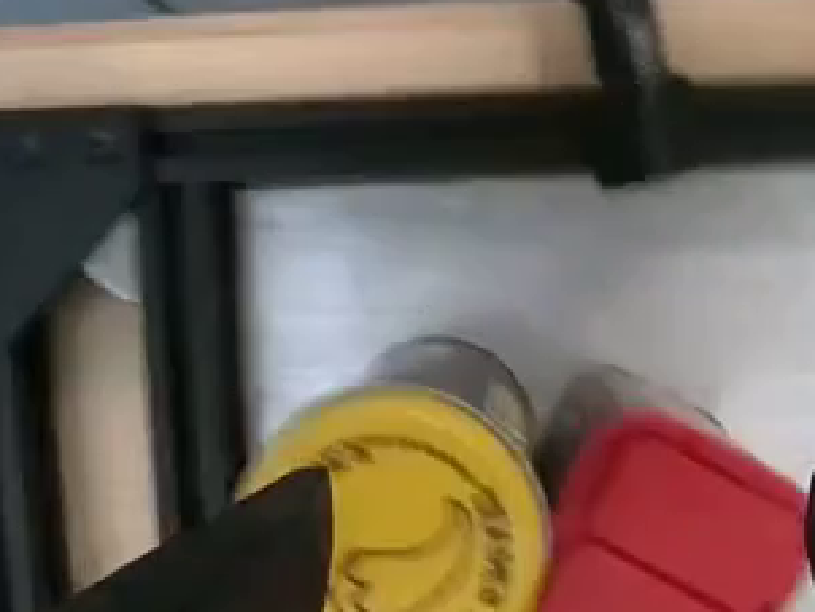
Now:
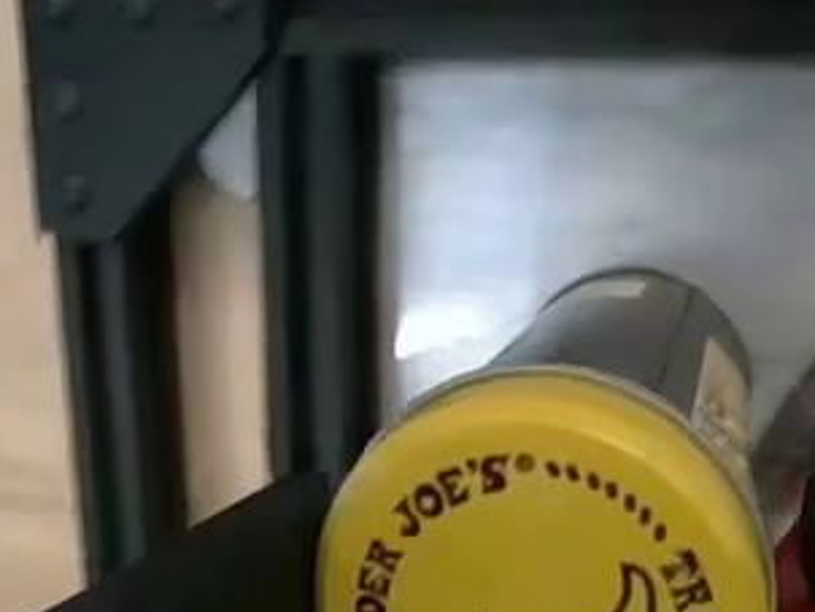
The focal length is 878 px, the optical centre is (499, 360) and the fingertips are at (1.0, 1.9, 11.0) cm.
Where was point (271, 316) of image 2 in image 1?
[155, 399]
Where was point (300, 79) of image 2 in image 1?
[175, 202]
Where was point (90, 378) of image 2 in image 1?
out of view
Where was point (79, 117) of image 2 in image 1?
out of view
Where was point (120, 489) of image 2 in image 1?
[7, 575]
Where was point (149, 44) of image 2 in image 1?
[38, 180]
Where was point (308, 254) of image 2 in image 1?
[186, 345]
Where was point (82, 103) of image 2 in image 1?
out of view
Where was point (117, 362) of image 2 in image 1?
[6, 453]
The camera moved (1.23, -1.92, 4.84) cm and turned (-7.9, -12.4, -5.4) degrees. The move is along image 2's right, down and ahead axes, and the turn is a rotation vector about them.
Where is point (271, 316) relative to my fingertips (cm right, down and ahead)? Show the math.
Match in image 1: (155, 399)
Lens distortion: small
With the camera's turn undone = (155, 399) rotated by (7.9, 12.4, 5.4) degrees = (362, 256)
Shift in x = 362 - 271 = 91 px
Pixels from centre = 362 - 499 = -137 px
Depth = (focal length * move right - pixels from centre * move ahead) / shift = (878 * 1.23 - (-137) * 4.84) / 91 = (1079.94 - (-663.08)) / 91 = 1743.02 / 91 = 19.2 cm
Right of the camera = (x - centre x) * depth / focal length = (271 - 499) * 19.2 / 878 = -5.0 cm
Down from the camera = (y - centre y) * depth / focal length = (316 - 360) * 19.2 / 878 = -1.0 cm
From the fingertips = (right, down, depth) - fingertips = (-5.0, -1.0, 19.2) - (1.0, 1.9, 11.0) = (-6.0, -2.9, 8.2) cm
Between the fingers? no
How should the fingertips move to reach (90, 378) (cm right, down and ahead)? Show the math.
Match in image 1: out of view, so can't triangulate
Estimated depth: about 21.9 cm
Right of the camera = (x - centre x) * depth / focal length = (90 - 499) * 21.9 / 878 = -10.2 cm
Down from the camera = (y - centre y) * depth / focal length = (378 - 360) * 21.9 / 878 = 0.4 cm
From the fingertips = (right, down, depth) - fingertips = (-10.2, 0.4, 21.9) - (1.0, 1.9, 11.0) = (-11.2, -1.5, 10.9) cm
Between the fingers? no
